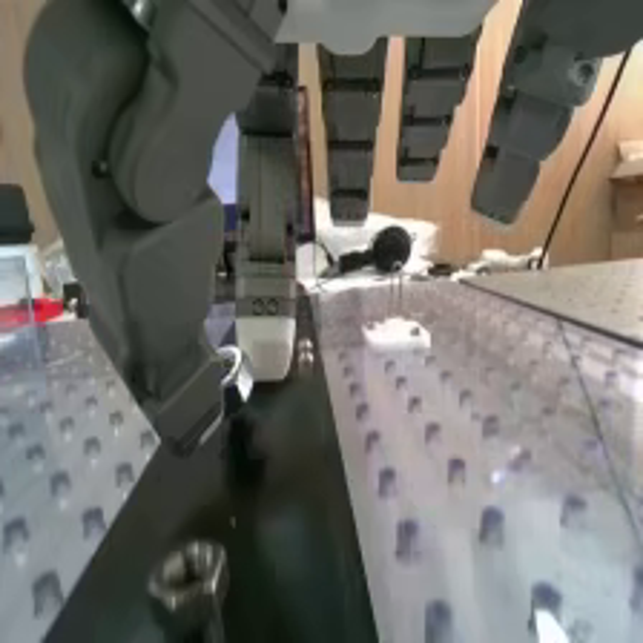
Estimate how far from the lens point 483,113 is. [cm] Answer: 269.7 cm
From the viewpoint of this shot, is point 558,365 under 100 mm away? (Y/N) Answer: N
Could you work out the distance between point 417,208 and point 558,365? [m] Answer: 2.607 m
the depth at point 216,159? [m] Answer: 1.093 m
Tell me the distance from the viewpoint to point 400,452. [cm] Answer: 15.0 cm
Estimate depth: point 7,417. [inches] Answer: 8.5 in
